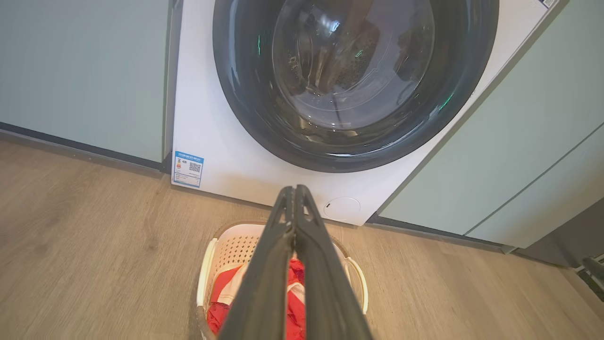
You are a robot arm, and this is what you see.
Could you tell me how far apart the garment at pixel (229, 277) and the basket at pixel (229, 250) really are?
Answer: 5.4 cm
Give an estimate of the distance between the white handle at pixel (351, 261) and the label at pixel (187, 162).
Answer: 44.8 cm
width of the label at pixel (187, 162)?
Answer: 6.9 cm
